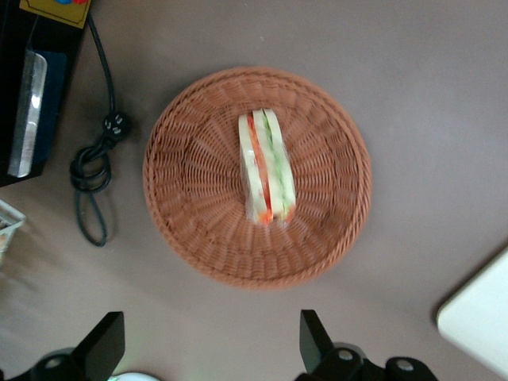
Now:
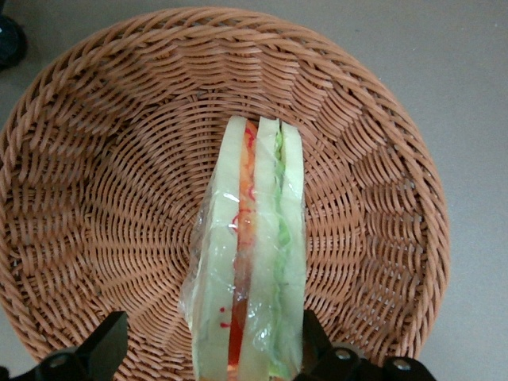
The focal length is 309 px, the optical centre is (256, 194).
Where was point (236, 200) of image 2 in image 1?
[252, 151]
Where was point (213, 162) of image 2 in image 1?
[239, 141]
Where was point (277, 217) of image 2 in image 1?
[272, 153]
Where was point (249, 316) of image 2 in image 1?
[270, 191]
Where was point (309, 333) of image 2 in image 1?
on the gripper
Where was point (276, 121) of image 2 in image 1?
[261, 110]
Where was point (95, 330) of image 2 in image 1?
on the gripper
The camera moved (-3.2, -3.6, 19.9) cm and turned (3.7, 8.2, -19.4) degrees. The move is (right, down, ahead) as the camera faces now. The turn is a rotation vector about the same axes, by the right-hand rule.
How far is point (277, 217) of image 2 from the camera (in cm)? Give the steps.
In image 1: (272, 153)
Lens distortion: small
With the camera's turn undone = (272, 153) rotated by (-3.7, -8.2, 19.4) degrees = (238, 173)
Shift in y = 173 - 217 = -44 px
Pixels from centre = 173 - 194 = -21 px
Depth = (focal length · move down - pixels from centre · move ahead) / shift = (309 · (-3.6) - (-21) · 19.9) / (-44) = (-1112.4 - (-417.9)) / (-44) = -694.5 / (-44) = 15.8 cm
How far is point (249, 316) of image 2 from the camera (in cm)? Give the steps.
In image 1: (270, 191)
Lens distortion: small
With the camera's turn undone = (270, 191) rotated by (-3.7, -8.2, 19.4) degrees = (223, 208)
Shift in y = 208 - 316 = -108 px
Pixels from centre = 208 - 194 = 14 px
Depth = (focal length · move down - pixels from centre · move ahead) / shift = (309 · (-3.6) - 14 · 19.9) / (-108) = (-1112.4 - 278.6) / (-108) = -1391 / (-108) = 12.9 cm
